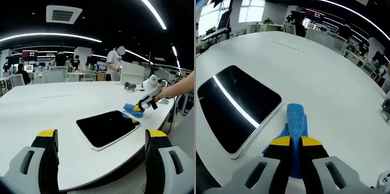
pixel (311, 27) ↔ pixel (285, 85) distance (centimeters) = 295.0
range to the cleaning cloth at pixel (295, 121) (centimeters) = 10.9
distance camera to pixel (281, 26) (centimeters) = 321.8
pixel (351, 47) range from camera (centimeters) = 210.4
